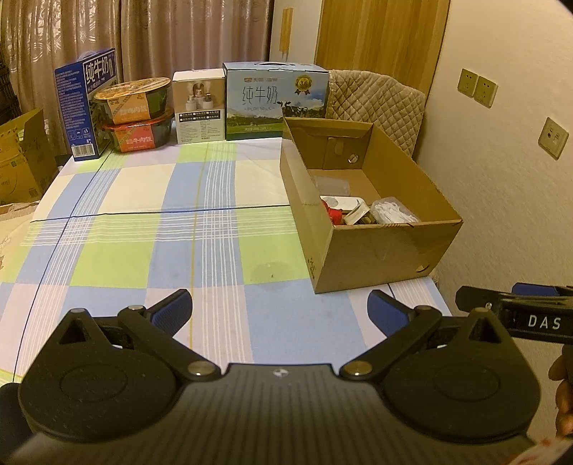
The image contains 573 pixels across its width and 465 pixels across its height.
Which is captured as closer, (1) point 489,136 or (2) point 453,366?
(2) point 453,366

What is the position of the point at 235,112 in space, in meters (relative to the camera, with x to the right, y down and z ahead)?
(-0.115, -0.294, 0.637)

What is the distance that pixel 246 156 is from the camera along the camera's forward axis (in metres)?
0.64

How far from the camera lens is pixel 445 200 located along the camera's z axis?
1.158 feet

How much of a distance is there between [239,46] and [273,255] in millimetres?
1435

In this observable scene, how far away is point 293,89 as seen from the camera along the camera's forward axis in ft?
2.07

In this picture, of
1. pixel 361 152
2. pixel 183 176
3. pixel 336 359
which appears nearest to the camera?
pixel 336 359

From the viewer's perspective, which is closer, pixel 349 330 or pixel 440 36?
pixel 349 330

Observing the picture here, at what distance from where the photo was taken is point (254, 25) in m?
1.23

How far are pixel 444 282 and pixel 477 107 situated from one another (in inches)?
26.34

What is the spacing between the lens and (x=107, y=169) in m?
0.56

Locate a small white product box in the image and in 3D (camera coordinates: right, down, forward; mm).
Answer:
[199, 102], at (-201, -311, 596)

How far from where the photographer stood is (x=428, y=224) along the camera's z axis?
0.999 feet

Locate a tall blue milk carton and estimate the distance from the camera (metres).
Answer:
(86, 104), 0.478 metres

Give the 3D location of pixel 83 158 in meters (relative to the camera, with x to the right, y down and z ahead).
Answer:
(-0.541, -0.188, 0.575)

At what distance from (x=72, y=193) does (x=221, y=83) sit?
447 millimetres

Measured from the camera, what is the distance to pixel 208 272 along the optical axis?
1.264 feet

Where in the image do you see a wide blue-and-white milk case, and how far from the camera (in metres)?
(276,100), 0.642 metres

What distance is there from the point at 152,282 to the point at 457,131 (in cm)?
101.1

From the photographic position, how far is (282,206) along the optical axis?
51.3 cm
